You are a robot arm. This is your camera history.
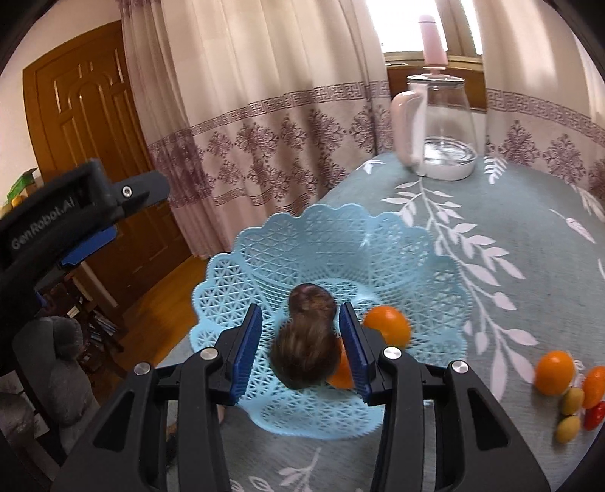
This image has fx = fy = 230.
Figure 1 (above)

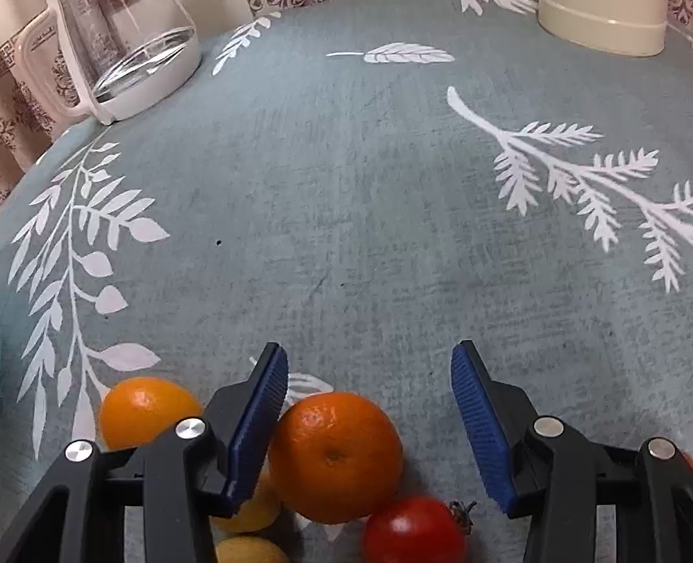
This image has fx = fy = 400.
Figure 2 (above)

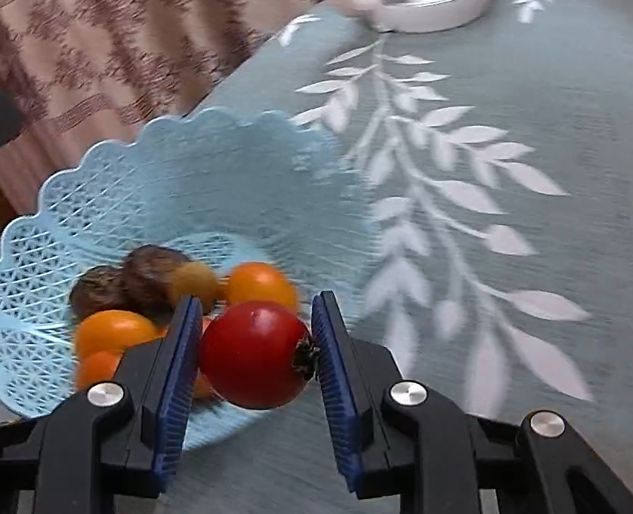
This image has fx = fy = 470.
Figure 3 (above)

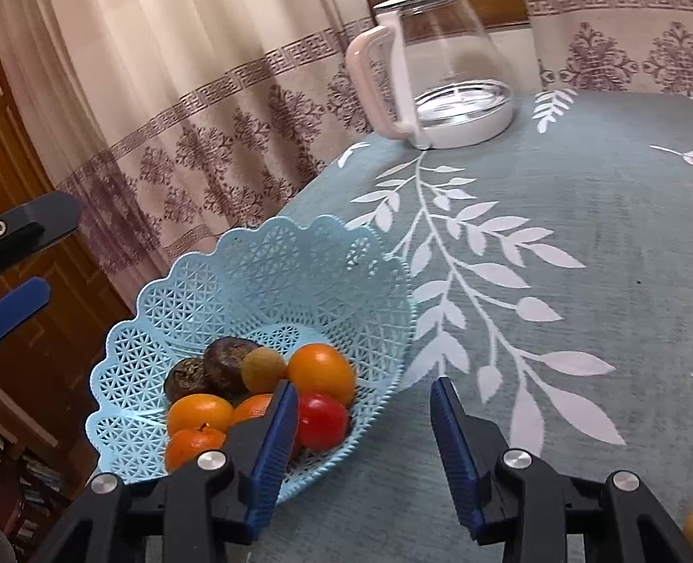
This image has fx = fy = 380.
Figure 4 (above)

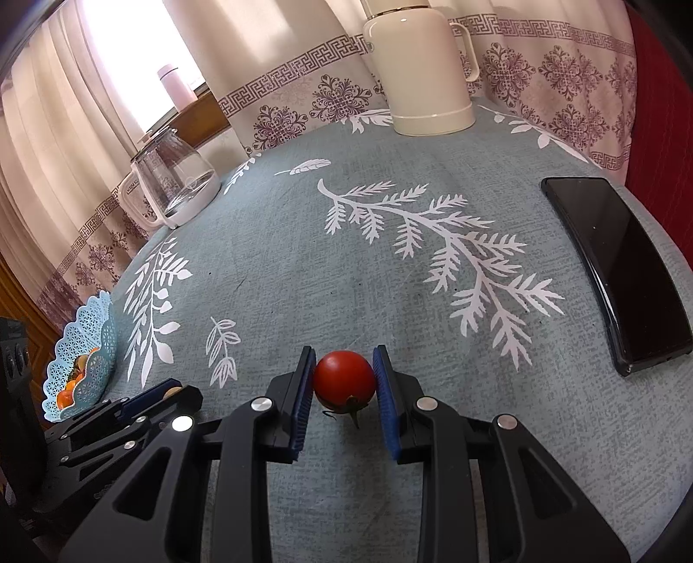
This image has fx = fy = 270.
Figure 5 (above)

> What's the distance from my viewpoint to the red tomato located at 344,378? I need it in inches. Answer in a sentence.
The distance between the lens and the red tomato located at 344,378 is 4.0 inches.
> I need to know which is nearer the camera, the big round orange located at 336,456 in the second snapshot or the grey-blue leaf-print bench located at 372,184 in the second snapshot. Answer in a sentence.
Looking at the big round orange located at 336,456 in the second snapshot and the grey-blue leaf-print bench located at 372,184 in the second snapshot, what sits nearer the lens is the big round orange.
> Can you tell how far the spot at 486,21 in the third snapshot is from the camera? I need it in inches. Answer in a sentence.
The spot at 486,21 in the third snapshot has a depth from the camera of 15.4 inches.
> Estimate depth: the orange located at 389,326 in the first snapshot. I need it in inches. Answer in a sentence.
Measured from the camera, the orange located at 389,326 in the first snapshot is 6.0 inches away.
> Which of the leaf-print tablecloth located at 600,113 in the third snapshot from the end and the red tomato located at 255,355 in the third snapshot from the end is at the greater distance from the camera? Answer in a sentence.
Between the leaf-print tablecloth located at 600,113 in the third snapshot from the end and the red tomato located at 255,355 in the third snapshot from the end, the greater distance from the camera belongs to the leaf-print tablecloth.
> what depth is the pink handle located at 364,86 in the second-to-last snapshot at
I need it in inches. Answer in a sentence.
Seen from the camera, the pink handle located at 364,86 in the second-to-last snapshot lies at a depth of 14.4 inches.
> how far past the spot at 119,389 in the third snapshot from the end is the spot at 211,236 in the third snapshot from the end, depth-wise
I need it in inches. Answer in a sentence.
The spot at 211,236 in the third snapshot from the end sits deeper in the scene than the spot at 119,389 in the third snapshot from the end, by 8.3 inches.
